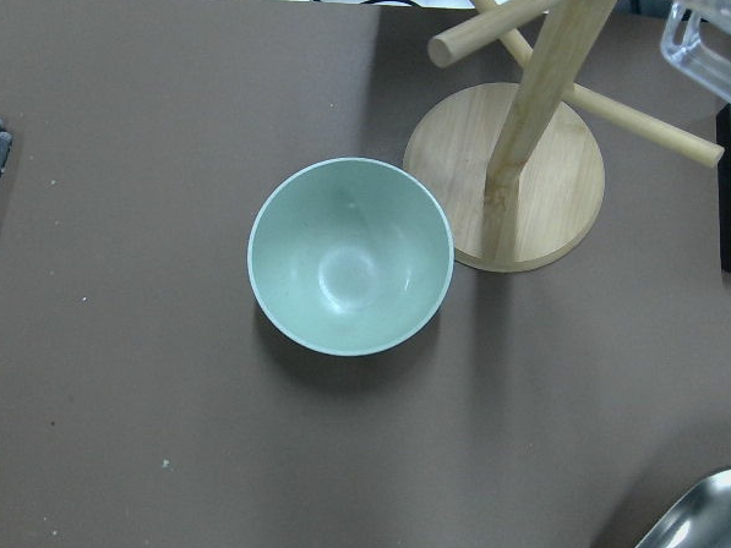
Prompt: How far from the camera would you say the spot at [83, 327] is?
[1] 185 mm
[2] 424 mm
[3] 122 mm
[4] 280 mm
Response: [2] 424 mm

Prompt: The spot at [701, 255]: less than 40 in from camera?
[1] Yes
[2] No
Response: [1] Yes

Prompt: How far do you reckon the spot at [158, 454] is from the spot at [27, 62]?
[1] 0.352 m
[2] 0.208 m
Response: [1] 0.352 m

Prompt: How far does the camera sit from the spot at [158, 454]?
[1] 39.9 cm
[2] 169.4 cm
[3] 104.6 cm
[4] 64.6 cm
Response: [1] 39.9 cm

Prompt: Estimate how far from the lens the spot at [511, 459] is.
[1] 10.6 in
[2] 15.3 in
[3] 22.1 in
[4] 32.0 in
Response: [2] 15.3 in

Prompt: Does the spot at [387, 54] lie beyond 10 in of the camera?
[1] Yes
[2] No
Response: [1] Yes

